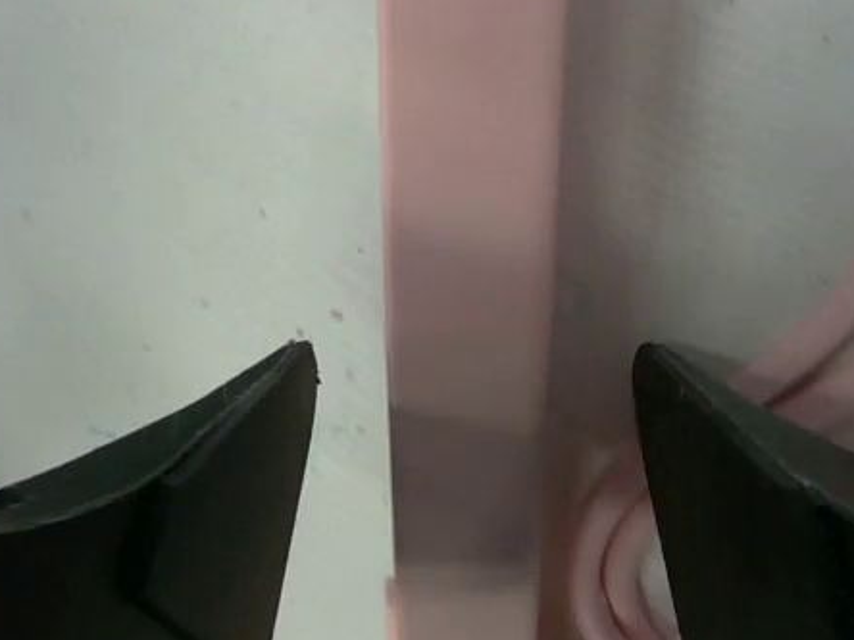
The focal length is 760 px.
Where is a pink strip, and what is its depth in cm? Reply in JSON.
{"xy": [462, 183], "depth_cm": 11.3}
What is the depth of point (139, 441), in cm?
9.6
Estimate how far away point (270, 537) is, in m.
0.120
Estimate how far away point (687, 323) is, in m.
0.147
